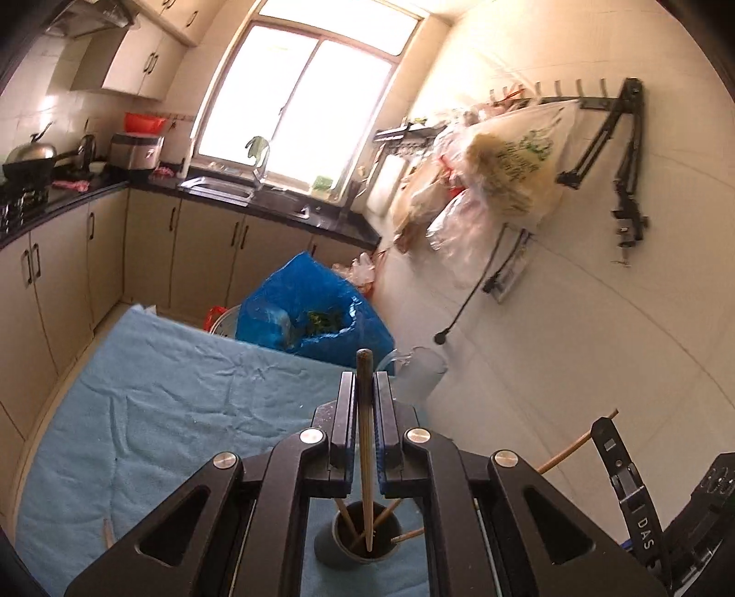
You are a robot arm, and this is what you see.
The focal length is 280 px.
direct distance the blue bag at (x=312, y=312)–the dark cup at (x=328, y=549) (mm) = 708
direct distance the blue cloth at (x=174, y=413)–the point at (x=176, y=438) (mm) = 47
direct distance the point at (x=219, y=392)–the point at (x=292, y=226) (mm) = 1083
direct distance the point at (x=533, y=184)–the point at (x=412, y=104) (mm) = 1589
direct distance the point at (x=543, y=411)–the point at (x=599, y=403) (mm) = 123
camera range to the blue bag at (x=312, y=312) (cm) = 88.0
